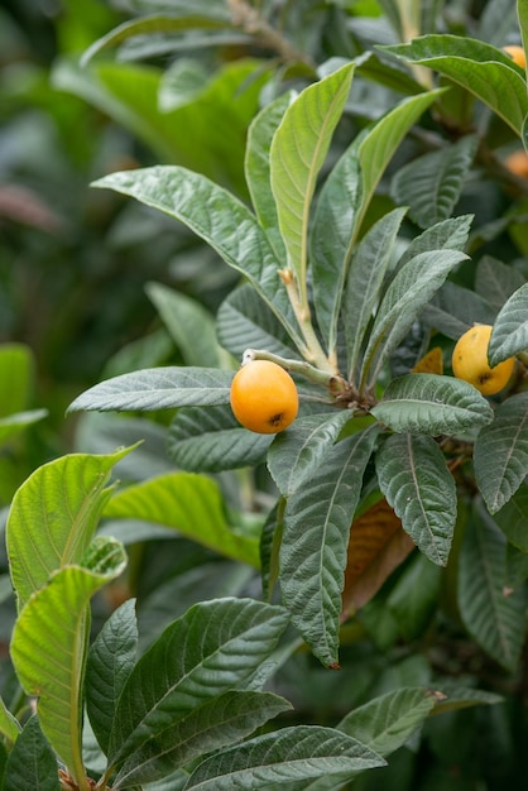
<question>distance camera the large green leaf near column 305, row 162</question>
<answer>roughly 95 centimetres</answer>
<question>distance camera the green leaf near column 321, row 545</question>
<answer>roughly 88 centimetres</answer>
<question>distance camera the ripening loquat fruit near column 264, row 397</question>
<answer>roughly 85 centimetres</answer>
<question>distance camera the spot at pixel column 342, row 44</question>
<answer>roughly 123 centimetres</answer>
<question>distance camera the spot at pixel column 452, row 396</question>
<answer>roughly 84 centimetres</answer>
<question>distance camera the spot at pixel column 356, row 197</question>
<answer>roughly 98 centimetres</answer>
